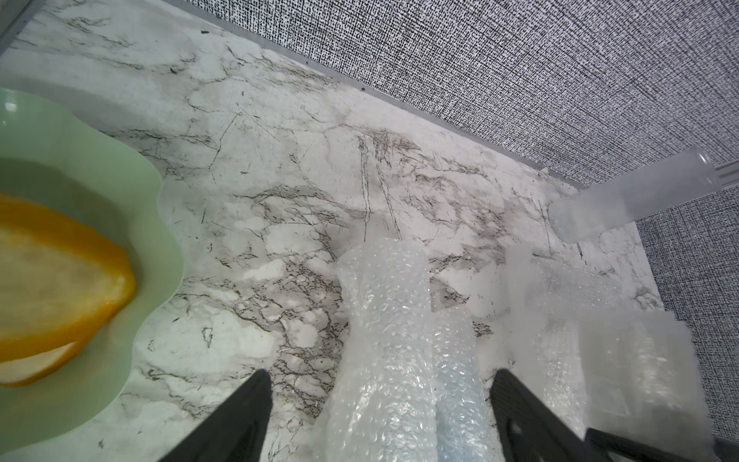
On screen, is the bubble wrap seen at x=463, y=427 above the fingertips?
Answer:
No.
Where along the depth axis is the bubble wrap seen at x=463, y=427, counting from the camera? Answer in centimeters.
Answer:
23.7 cm.
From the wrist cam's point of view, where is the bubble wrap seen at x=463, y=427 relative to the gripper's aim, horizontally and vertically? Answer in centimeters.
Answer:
7.8 cm to the right and 16.6 cm down.
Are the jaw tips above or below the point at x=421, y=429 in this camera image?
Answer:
Above.
